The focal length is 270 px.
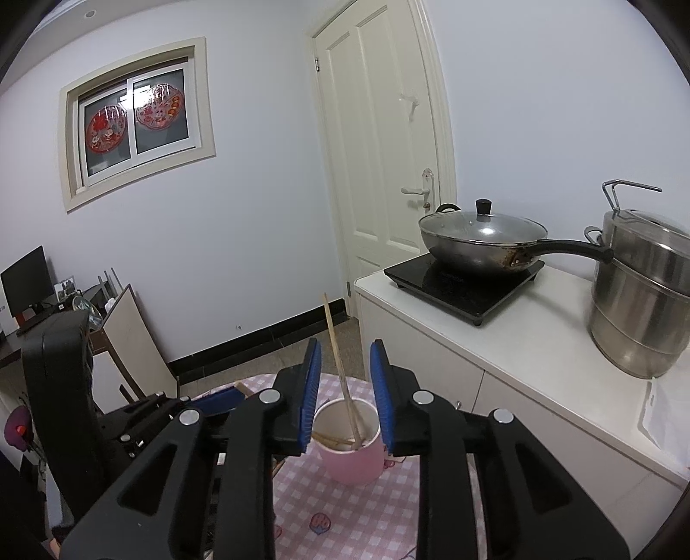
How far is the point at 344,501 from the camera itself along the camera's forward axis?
10.08 inches

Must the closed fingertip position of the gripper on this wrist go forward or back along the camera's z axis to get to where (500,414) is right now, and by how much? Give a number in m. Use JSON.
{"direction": "back", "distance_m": 0.063}

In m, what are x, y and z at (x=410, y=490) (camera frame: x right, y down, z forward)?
(0.087, 0.270, 0.257)

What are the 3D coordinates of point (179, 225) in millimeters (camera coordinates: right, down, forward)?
(-949, -319, 1315)

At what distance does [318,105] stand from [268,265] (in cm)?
108.1

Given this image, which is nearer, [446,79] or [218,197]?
[446,79]

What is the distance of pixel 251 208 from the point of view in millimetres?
1496

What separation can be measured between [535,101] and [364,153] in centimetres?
90.2

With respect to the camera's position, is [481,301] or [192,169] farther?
[192,169]

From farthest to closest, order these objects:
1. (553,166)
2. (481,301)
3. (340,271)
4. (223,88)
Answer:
1. (340,271)
2. (223,88)
3. (553,166)
4. (481,301)

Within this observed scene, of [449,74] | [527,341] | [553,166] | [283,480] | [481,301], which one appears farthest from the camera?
[449,74]

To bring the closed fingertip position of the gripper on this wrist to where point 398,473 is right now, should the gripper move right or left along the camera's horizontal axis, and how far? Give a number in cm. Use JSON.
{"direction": "right", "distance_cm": 7.3}

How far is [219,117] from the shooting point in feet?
3.996

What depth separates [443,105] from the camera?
74.0cm

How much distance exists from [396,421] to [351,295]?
1.812 m

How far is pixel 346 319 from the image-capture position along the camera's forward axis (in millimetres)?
1965

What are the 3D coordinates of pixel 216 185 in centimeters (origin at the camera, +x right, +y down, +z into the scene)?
(-73.6, -55.2, 135.0)

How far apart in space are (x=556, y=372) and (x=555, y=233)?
47.7 cm

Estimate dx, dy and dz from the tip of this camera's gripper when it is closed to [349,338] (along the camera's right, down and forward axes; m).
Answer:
(0.042, 0.346, 1.623)

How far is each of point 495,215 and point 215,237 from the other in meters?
1.430

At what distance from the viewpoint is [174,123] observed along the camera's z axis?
1162mm

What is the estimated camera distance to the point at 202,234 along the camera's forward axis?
1.398m

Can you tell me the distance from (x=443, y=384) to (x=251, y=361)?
4.777 feet

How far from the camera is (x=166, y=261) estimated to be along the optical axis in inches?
52.27

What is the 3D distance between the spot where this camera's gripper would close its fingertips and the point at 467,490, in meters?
0.092

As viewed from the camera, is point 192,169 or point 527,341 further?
point 192,169

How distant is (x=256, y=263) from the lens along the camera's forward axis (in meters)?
1.618
